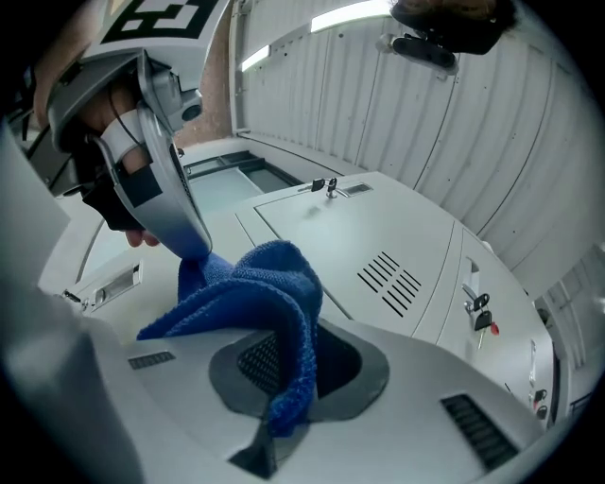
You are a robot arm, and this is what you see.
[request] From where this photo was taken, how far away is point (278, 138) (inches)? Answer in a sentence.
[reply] From the lens, point (278, 138) is about 97.6 inches away.
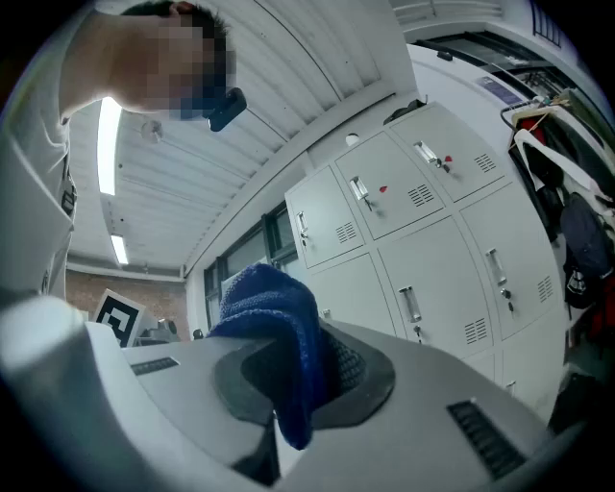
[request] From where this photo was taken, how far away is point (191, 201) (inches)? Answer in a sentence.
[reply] From the lens, point (191, 201) is about 69.2 inches away.
